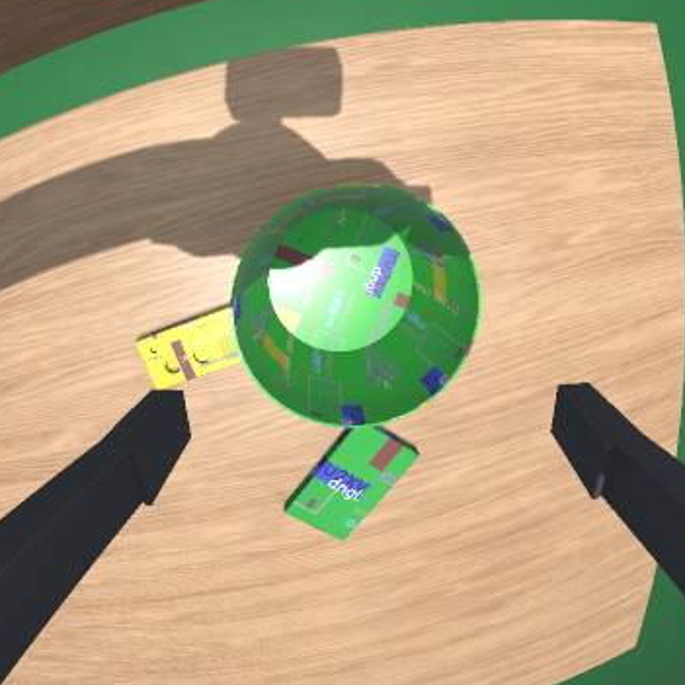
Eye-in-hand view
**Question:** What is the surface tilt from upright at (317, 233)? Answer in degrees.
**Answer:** Approximately 90 deg

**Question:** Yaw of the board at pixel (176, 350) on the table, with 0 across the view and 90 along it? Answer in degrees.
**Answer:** Approximately 18 deg

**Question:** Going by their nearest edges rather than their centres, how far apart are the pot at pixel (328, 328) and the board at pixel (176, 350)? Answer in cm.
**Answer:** Approximately 1.8 centimetres

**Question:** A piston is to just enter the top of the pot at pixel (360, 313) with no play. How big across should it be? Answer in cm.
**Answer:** Approximately 12.0 centimetres

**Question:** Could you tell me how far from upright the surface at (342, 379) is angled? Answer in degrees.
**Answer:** Approximately 13 deg

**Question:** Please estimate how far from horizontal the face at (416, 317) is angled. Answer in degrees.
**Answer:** Approximately 74 deg

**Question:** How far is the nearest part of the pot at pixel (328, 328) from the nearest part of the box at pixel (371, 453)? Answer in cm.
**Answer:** Approximately 4.1 centimetres

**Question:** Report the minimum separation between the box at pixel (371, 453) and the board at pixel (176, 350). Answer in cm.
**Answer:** Approximately 8.2 centimetres

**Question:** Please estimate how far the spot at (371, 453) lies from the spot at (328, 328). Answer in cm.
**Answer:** Approximately 9.3 centimetres

